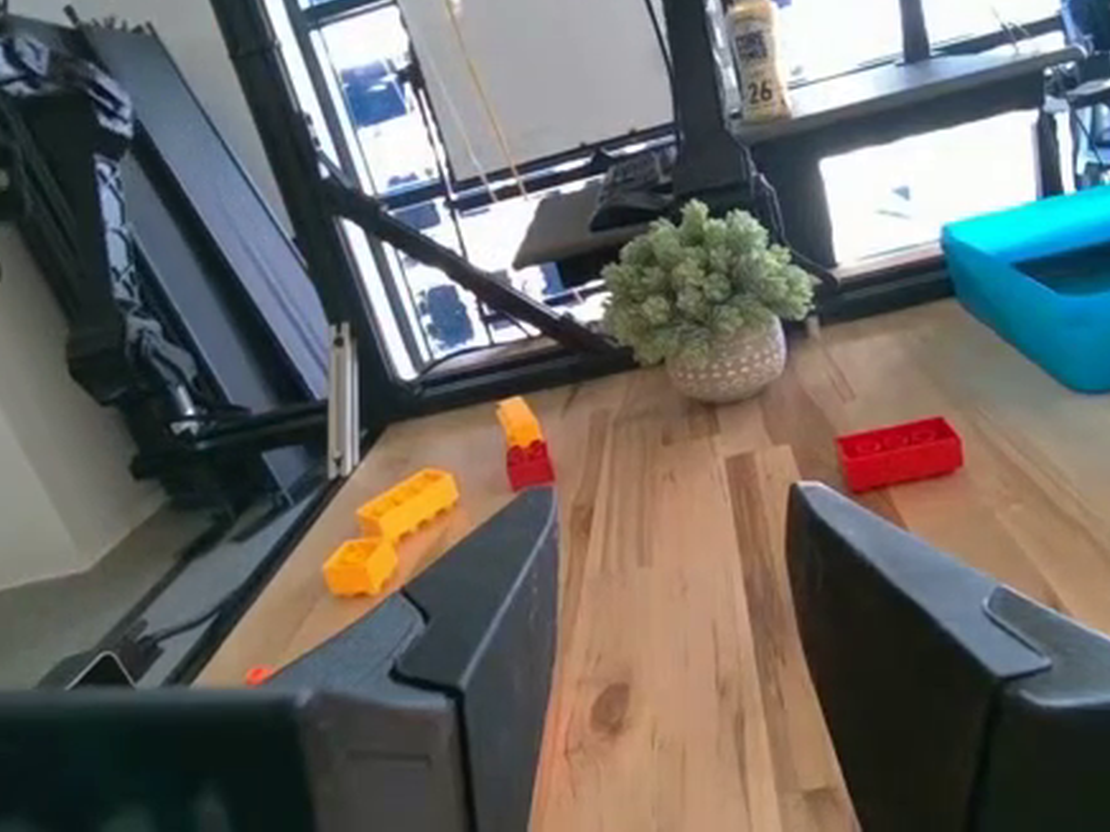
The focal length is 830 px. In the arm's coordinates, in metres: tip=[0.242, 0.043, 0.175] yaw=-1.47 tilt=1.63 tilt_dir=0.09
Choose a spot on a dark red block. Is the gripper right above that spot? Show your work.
Dark red block: pixel (897, 454)
Where the gripper would land: below the image
Gap right in the image ≈ 0.119 m
Gap up in the image ≈ 0.331 m
Image right, in the arm's axes = (cos(yaw), sin(yaw)) = (cos(-1.47), sin(-1.47)) = (0.101, -0.995)
Image up, in the arm's axes = (-sin(yaw), cos(yaw)) = (0.995, 0.101)
Move = gap right × image right + gap up × image up = 0.119 × (0.101, -0.995) + 0.331 × (0.995, 0.101) = (0.341, -0.085) m
Goal = tip + move = (0.242, 0.043) + (0.341, -0.085) = (0.583, -0.042) m
Length of the move = √(0.341² + (-0.085)²) = 0.351 m
Lined up (within 0.02 m)? 0.351 ≥ 0.02, so no
